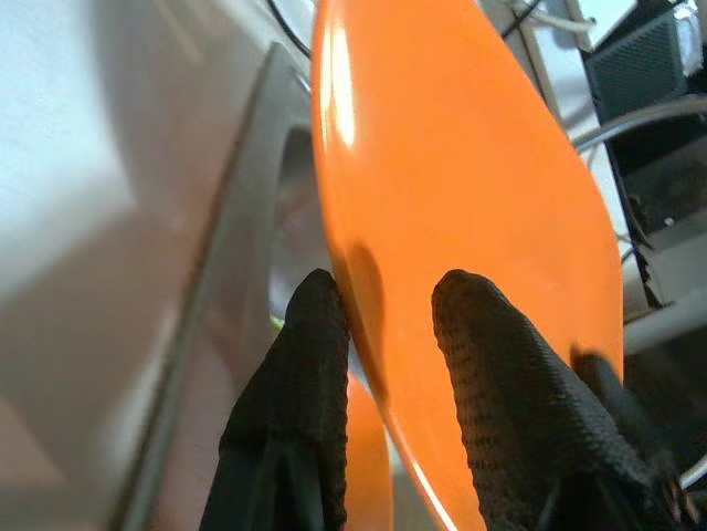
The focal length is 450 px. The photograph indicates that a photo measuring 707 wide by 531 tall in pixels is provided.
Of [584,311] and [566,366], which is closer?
[566,366]

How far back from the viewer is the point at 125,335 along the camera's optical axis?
0.359ft

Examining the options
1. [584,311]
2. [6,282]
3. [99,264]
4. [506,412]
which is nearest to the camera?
[506,412]

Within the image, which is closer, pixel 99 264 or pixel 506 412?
pixel 506 412

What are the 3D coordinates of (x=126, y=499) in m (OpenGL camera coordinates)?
(-0.047, -0.046, -0.090)

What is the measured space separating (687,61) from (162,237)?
0.70 m

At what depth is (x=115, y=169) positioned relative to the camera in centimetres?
13.5

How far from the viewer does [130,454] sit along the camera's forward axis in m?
0.10

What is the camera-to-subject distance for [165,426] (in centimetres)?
10.3

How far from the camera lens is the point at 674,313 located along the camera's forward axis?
23.31 inches

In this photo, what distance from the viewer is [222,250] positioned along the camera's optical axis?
0.533 ft

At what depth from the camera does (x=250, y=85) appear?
0.28m

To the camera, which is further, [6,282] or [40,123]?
[40,123]

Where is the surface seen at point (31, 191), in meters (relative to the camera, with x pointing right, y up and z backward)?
(-0.078, 0.019, -0.105)

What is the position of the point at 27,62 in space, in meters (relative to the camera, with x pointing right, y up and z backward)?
(-0.091, 0.057, -0.122)

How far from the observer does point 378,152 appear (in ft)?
0.44

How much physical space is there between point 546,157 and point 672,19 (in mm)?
482

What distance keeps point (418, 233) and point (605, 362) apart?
0.446 ft

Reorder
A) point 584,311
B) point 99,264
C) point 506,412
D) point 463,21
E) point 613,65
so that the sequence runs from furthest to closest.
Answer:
point 613,65, point 584,311, point 463,21, point 99,264, point 506,412

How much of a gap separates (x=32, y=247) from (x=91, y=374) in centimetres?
3.2

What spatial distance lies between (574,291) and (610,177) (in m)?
0.37

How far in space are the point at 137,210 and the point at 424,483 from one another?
0.11m

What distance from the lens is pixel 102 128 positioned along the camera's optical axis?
0.14 m
